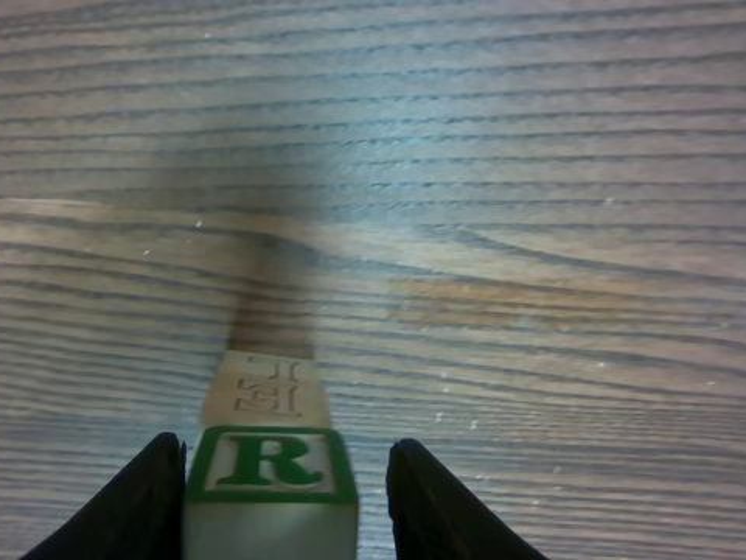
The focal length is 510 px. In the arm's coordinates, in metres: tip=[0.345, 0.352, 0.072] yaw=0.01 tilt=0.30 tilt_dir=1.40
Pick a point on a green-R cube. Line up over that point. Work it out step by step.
Green-R cube: pixel (269, 464)
Where the gripper would land: (299, 463)
Error right in the picture ≈ -0.005 m
Error up in the picture ≈ 0.000 m
Picture right, in the arm's axes = (cos(yaw), sin(yaw)) = (cos(0.01), sin(0.01)) = (1.000, 0.010)
Picture up, in the arm's axes = (-sin(yaw), cos(yaw)) = (-0.010, 1.000)
Move = error right * picture right + error up * picture up = -0.005 * (1.000, 0.010) + 0.000 * (-0.010, 1.000) = (-0.005, 0.000) m
Target = tip + move = (0.345, 0.352) + (-0.005, 0.000) = (0.340, 0.352) m
Length of the move = sqrt((-0.005)^2 + 0.000^2) = 0.005 m
Lined up to begin with (within 0.02 m)? 0.005 < 0.02, so yes
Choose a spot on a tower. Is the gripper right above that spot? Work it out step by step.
Tower: pixel (269, 388)
Where the gripper would land: (299, 463)
Error right in the picture ≈ -0.006 m
Error up in the picture ≈ 0.000 m
Picture right, in the arm's axes = (cos(yaw), sin(yaw)) = (cos(0.01), sin(0.01)) = (1.000, 0.010)
Picture up, in the arm's axes = (-sin(yaw), cos(yaw)) = (-0.010, 1.000)
Move = error right * picture right + error up * picture up = -0.006 * (1.000, 0.010) + 0.000 * (-0.010, 1.000) = (-0.006, 0.000) m
Target = tip + move = (0.345, 0.352) + (-0.006, 0.000) = (0.339, 0.352) m
Length of the move = sqrt((-0.006)^2 + 0.000^2) = 0.006 m
Lined up (within 0.02 m)? 0.006 < 0.02, so yes
